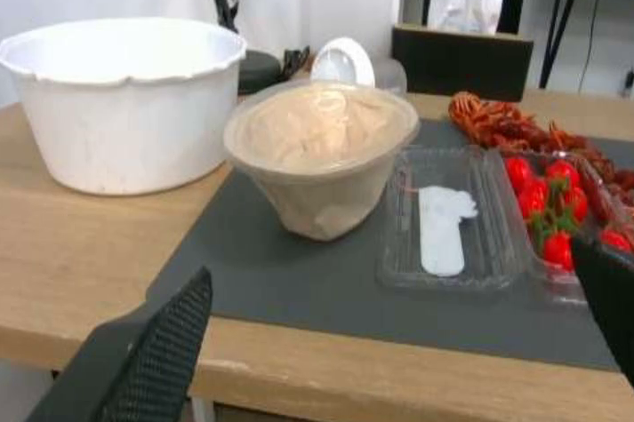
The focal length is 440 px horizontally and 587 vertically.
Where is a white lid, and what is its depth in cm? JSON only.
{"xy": [341, 61], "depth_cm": 51.9}
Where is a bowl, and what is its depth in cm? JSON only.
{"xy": [317, 144], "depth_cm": 43.6}
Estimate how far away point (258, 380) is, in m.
0.257
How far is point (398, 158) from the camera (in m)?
0.476
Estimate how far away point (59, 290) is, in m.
0.308
